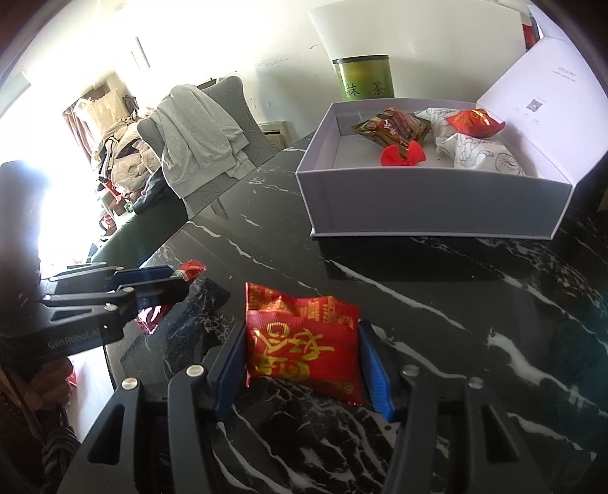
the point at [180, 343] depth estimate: 15.6 cm
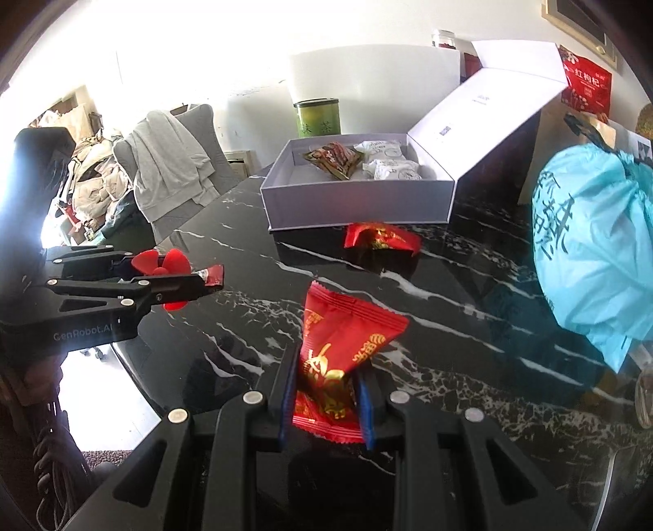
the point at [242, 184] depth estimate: 43.3 cm
